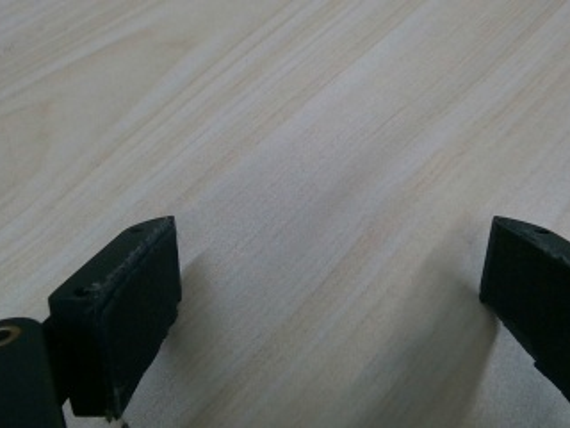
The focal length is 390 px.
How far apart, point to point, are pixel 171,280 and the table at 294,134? ~6.4 cm
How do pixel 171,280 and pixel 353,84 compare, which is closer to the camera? Pixel 171,280 is the nearer one.
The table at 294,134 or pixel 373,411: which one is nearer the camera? Pixel 373,411.
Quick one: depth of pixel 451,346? Approximately 9.8 cm.
